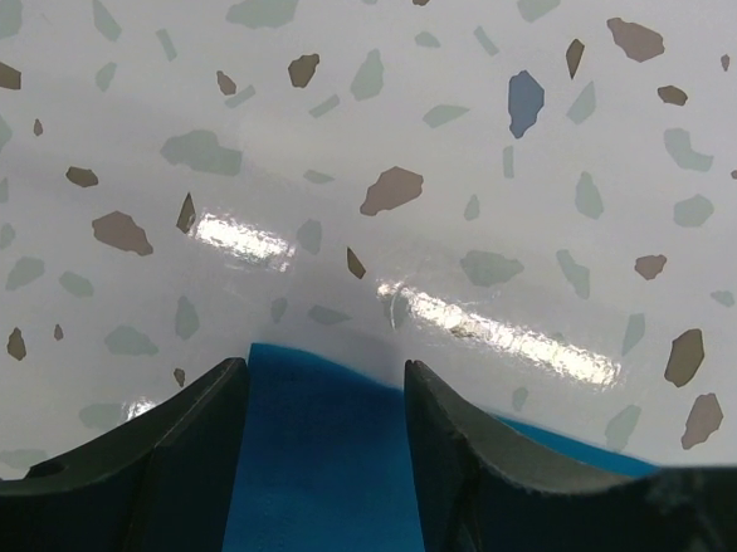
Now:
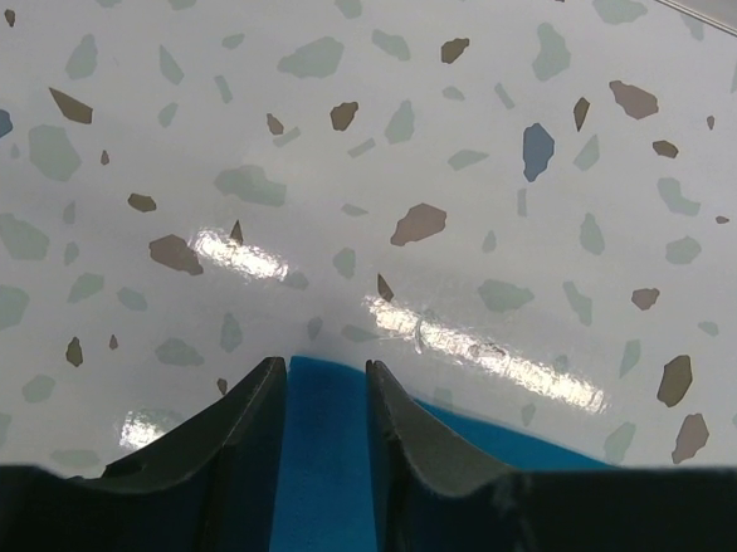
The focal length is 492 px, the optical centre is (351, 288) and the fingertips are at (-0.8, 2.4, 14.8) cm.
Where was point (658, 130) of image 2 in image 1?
[664, 73]
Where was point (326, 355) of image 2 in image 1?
[292, 340]
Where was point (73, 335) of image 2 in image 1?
[14, 325]
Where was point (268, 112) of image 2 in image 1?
[218, 69]
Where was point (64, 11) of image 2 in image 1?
out of view
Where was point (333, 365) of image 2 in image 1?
[300, 353]
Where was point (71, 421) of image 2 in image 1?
[16, 419]
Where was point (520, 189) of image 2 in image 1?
[505, 147]
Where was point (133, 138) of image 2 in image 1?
[69, 105]
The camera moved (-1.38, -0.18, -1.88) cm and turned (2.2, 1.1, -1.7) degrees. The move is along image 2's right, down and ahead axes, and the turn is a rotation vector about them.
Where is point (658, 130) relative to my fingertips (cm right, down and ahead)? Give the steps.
Same point in image 1: (664, 73)
Lens distortion: small
With the camera's turn undone = (664, 73) rotated by (-2.2, -1.1, 1.7) degrees = (652, 106)
Shift in y = 106 - 130 = -24 px
Pixels from centre = 106 - 288 = -182 px
Depth = (focal length * move down - pixels from centre * move ahead) / shift = (492 * (-0.18) - (-182) * (-1.88)) / (-24) = (-88.56 - 342.16) / (-24) = -430.72 / (-24) = 17.9 cm
Right of the camera: about 11.3 cm
Down from the camera: about -5.9 cm
Offset = (right, down, depth) - fingertips = (11.3, -5.9, 17.9) - (-0.8, 2.4, 14.8) = (12.1, -8.3, 3.1) cm
Between the fingers? no
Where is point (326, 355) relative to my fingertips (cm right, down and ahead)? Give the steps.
Same point in image 1: (292, 340)
Lens distortion: small
With the camera's turn undone = (292, 340) rotated by (-2.2, -1.1, 1.7) degrees = (280, 357)
Shift in x = 280 - 326 = -46 px
Pixels from centre = 280 - 351 = -71 px
Depth = (focal length * move right - pixels from centre * move ahead) / shift = (492 * (-1.38) - (-71) * (-1.88)) / (-46) = (-678.96 - 133.48) / (-46) = -812.44 / (-46) = 17.7 cm
Right of the camera = (x - centre x) * depth / focal length = (326 - 351) * 17.7 / 492 = -0.9 cm
Down from the camera = (y - centre y) * depth / focal length = (355 - 288) * 17.7 / 492 = 2.4 cm
Offset = (right, down, depth) - fingertips = (-0.9, 2.4, 17.7) - (-0.8, 2.4, 14.8) = (-0.1, 0.0, 2.9) cm
Between the fingers? no
